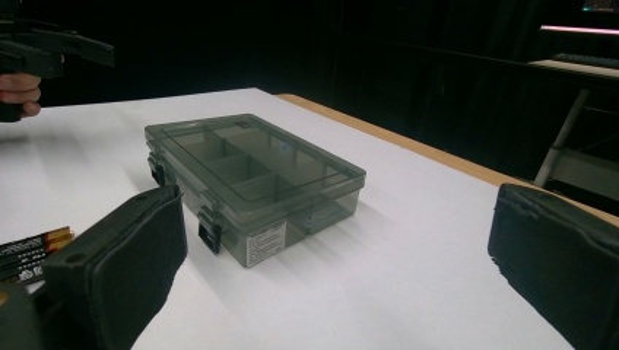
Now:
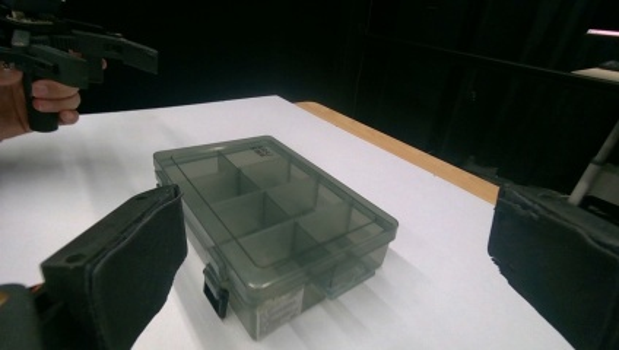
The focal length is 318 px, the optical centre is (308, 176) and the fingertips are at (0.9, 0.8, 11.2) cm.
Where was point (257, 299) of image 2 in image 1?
[246, 225]
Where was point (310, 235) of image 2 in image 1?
[290, 183]
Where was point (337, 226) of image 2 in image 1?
[314, 177]
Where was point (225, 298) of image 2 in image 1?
[218, 232]
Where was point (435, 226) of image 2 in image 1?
[402, 185]
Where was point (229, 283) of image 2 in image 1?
[222, 219]
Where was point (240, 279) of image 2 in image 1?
[231, 208]
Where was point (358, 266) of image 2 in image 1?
[332, 206]
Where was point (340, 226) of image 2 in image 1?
[317, 177]
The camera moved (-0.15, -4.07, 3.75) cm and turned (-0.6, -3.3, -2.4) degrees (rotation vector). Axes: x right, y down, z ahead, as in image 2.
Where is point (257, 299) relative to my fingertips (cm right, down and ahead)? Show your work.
Same point in image 1: (246, 225)
Lens distortion: small
With the camera's turn undone = (246, 225) rotated by (0.6, 3.3, 2.4) degrees = (263, 219)
Disparity in y = 219 - 299 = -80 px
Pixels from centre = 219 - 176 = 43 px
Depth = (focal length * move down - pixels from centre * move ahead) / disparity = (318 * (-4.07) - 43 * 3.75) / (-80) = (-1294.26 - 161.25) / (-80) = -1455.51 / (-80) = 18.2 cm
Right of the camera = (x - centre x) * depth / focal length = (257 - 308) * 18.2 / 318 = -2.9 cm
Down from the camera = (y - centre y) * depth / focal length = (299 - 176) * 18.2 / 318 = 7.0 cm
From the fingertips = (right, down, depth) - fingertips = (-2.9, 7.0, 18.2) - (0.9, 0.8, 11.2) = (-3.8, 6.2, 7.0) cm
If I closed now, would that point be between the fingertips? no
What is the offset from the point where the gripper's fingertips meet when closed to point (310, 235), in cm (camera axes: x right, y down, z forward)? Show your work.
Same point in image 1: (290, 183)
Lens distortion: small
With the camera's turn undone = (290, 183) rotated by (0.6, 3.3, 2.4) degrees = (308, 179)
Disparity in y = 179 - 235 = -56 px
Pixels from centre = 179 - 176 = 3 px
Depth = (focal length * move down - pixels from centre * move ahead) / disparity = (318 * (-4.07) - 3 * 3.75) / (-56) = (-1294.26 - 11.25) / (-56) = -1305.51 / (-56) = 23.3 cm
Right of the camera = (x - centre x) * depth / focal length = (310 - 308) * 23.3 / 318 = 0.1 cm
Down from the camera = (y - centre y) * depth / focal length = (235 - 176) * 23.3 / 318 = 4.3 cm
From the fingertips = (right, down, depth) - fingertips = (0.1, 4.3, 23.3) - (0.9, 0.8, 11.2) = (-0.8, 3.5, 12.1) cm
If I closed now, would that point be between the fingertips? no
